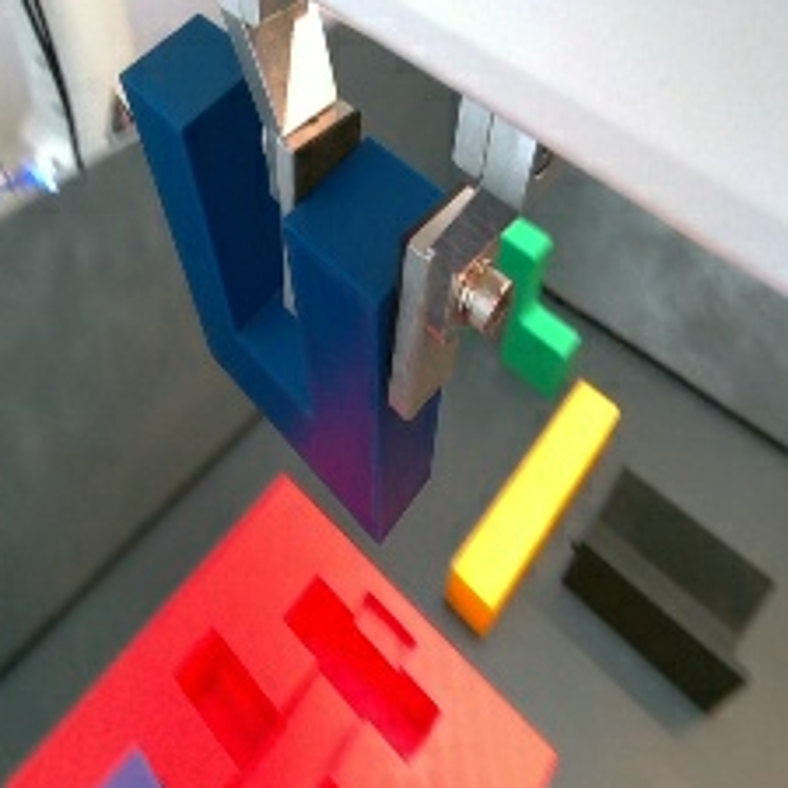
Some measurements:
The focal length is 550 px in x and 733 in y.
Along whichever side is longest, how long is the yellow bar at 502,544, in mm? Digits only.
199
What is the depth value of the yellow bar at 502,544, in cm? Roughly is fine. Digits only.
41
